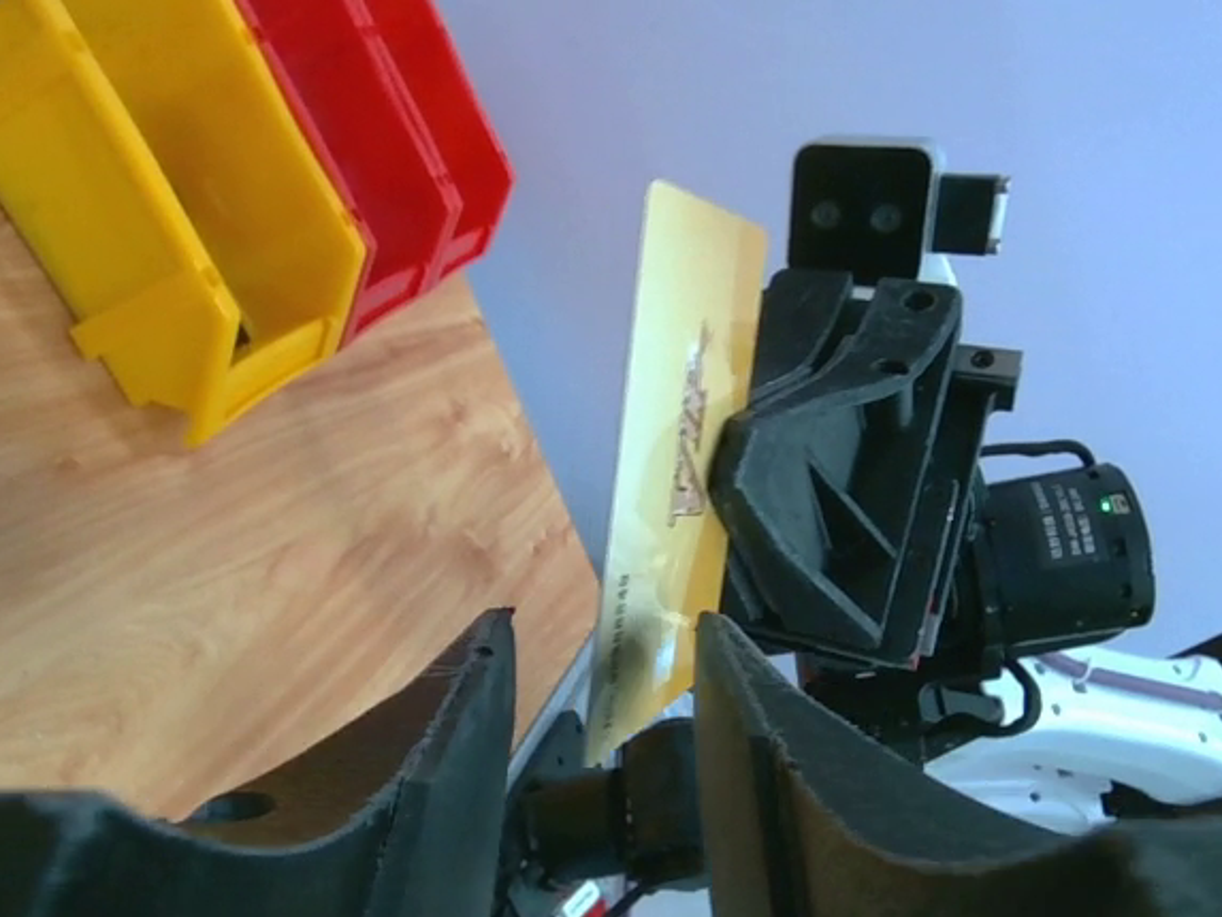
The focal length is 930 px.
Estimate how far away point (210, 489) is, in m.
0.42
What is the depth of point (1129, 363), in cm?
67.6
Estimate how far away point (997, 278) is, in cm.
67.9
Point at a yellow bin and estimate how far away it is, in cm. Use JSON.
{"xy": [105, 101], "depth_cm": 32.3}
